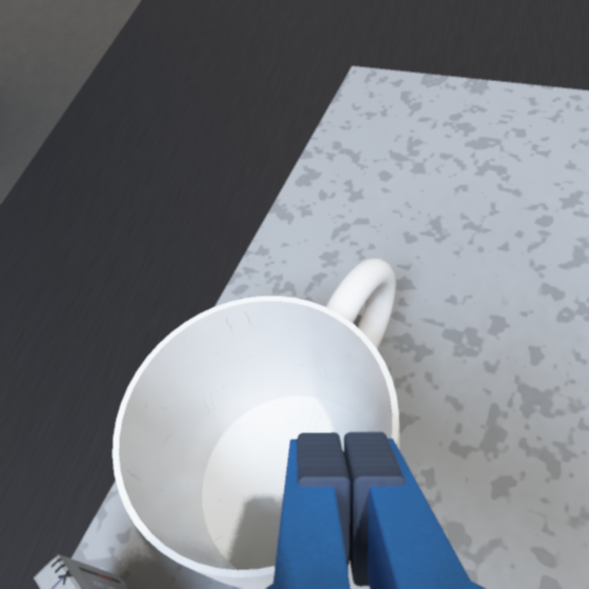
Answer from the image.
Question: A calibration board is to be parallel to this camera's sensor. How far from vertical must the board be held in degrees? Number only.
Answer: 54

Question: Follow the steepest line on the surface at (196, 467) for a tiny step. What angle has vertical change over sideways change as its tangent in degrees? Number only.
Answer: 82

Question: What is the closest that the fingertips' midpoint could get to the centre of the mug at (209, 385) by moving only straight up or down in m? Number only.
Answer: 0.034

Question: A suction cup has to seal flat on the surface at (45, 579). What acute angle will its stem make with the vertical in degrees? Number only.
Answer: 1

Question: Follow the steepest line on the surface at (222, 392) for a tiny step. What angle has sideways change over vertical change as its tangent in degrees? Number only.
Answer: 5

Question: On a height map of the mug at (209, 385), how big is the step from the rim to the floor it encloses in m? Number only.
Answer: 0.061

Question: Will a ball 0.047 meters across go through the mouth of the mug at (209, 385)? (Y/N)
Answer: Y.

